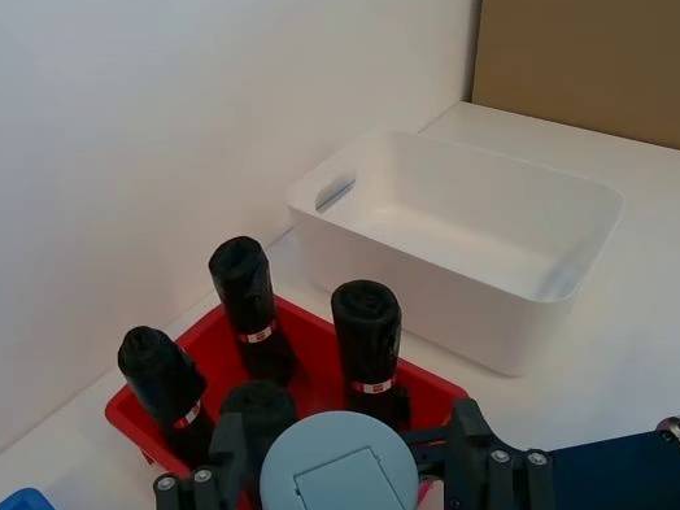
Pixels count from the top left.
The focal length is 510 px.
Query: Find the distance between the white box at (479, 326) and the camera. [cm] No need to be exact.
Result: 46
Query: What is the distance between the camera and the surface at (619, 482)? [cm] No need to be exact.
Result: 19
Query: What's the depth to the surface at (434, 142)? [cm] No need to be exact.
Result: 61
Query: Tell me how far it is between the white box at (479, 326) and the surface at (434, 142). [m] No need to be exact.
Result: 0.25
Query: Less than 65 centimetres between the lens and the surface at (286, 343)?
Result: Yep
